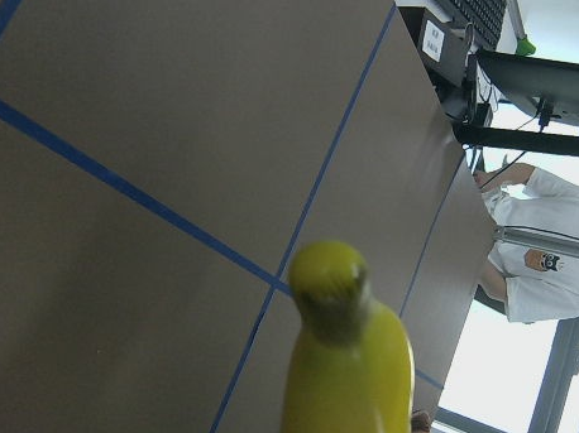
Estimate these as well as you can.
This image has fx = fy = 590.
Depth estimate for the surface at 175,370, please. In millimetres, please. 564 mm
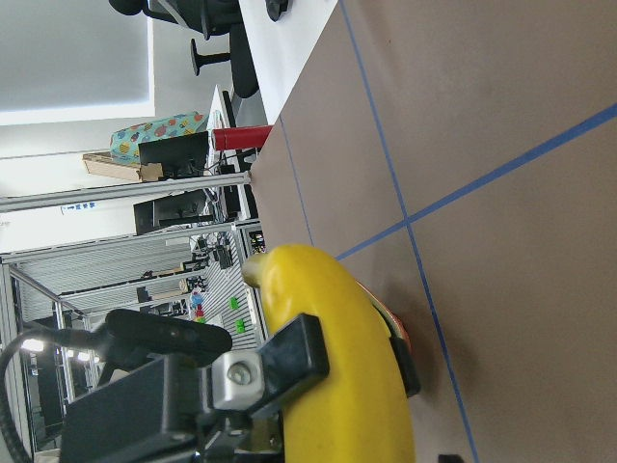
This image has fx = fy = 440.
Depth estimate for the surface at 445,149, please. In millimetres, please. 569 mm
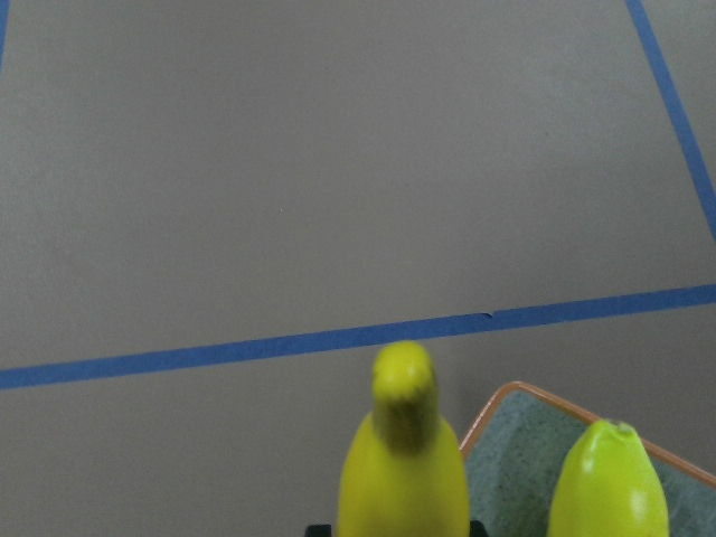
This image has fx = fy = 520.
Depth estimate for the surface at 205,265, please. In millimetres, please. 276 mm
